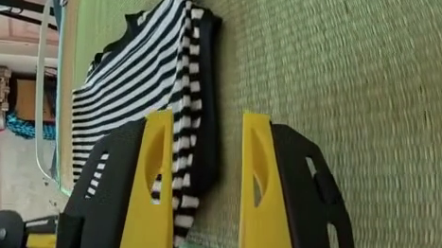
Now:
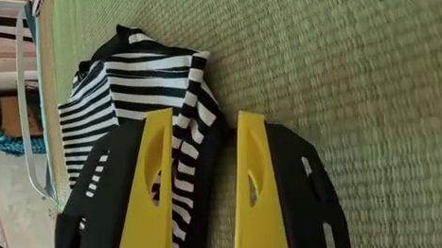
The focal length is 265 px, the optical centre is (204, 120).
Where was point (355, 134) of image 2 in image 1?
[316, 124]
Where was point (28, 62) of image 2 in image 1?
[50, 49]
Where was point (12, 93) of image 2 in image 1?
[30, 77]
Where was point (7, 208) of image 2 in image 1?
[9, 188]
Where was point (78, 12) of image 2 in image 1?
[103, 6]
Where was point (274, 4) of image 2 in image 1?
[264, 12]
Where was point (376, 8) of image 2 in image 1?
[343, 19]
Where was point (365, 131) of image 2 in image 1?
[325, 121]
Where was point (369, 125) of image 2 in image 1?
[328, 117]
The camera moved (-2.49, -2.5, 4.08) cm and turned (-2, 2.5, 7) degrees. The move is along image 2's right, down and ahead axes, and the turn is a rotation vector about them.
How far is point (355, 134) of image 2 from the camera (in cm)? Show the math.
Same point in image 1: (316, 124)
Lens distortion: too large to triangulate
Depth ≈ 17.2 cm
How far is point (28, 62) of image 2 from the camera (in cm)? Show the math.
Same point in image 1: (50, 49)
Lens distortion: too large to triangulate
Depth ≈ 234.1 cm
